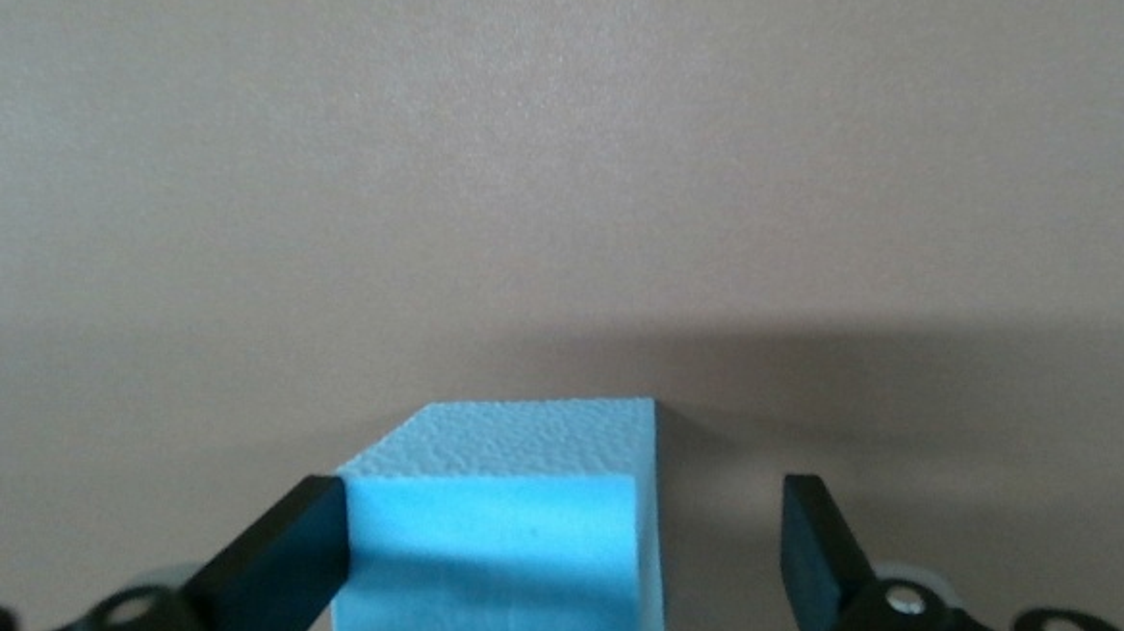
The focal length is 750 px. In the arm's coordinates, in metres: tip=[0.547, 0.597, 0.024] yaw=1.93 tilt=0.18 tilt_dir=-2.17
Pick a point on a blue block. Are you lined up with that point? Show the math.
Blue block: pixel (503, 518)
Where the gripper would land: (571, 489)
Gap right in the picture ≈ -0.008 m
Gap up in the picture ≈ 0.005 m (measured in the arm's xy plane; from this camera angle, the point appears below the landing spot)
Picture right, in the arm's axes = (cos(yaw), sin(yaw)) = (cos(1.93), sin(1.93)) = (-0.352, 0.936)
Picture up, in the arm's axes = (-sin(yaw), cos(yaw)) = (-0.936, -0.352)
Move = gap right · picture right + gap up · picture up = -0.008 · (-0.352, 0.936) + 0.005 · (-0.936, -0.352) = (-0.002, -0.009) m
Goal = tip + move = (0.547, 0.597) + (-0.002, -0.009) = (0.545, 0.588) m
Distance to move = √((-0.002)² + (-0.009)²) = 0.009 m
Lined up (within 0.02 m)? 0.009 < 0.02, so yes
